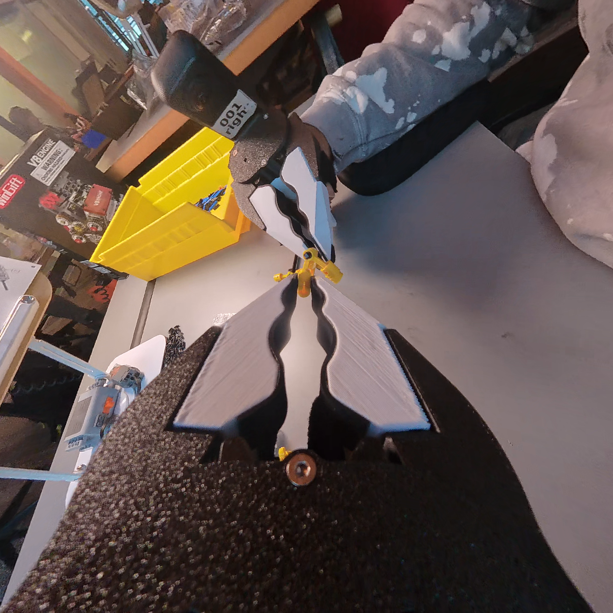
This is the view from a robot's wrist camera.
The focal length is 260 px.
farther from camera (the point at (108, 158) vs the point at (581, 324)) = The point at (108, 158)
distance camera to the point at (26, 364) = 158.2 cm
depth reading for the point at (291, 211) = 24.6 cm
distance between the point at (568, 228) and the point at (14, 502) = 248.5 cm
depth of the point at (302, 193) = 20.9 cm
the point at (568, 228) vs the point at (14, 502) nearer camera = The point at (568, 228)
